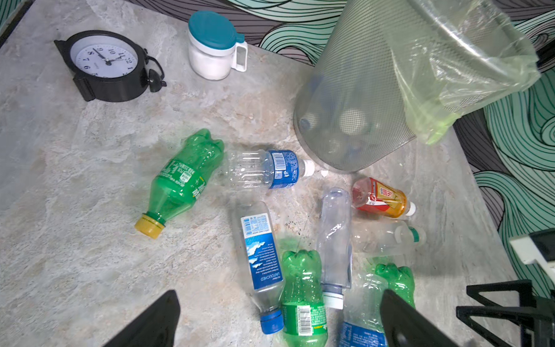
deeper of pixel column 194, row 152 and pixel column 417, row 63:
Pixel column 194, row 152
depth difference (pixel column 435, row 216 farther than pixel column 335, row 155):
4.1 inches
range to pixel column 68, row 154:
11.8 inches
